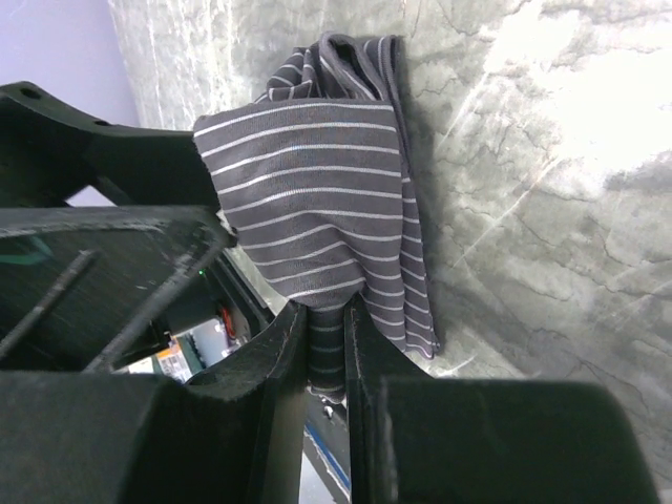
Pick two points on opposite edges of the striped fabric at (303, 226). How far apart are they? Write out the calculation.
True size ≈ 5.8 cm
Edges: (245, 250), (412, 183)
Apparent size = sqrt((412 - 245)^2 + (250 - 183)^2) = 180 px
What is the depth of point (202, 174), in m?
0.18
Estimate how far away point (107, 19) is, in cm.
49.8
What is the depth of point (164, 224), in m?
0.11
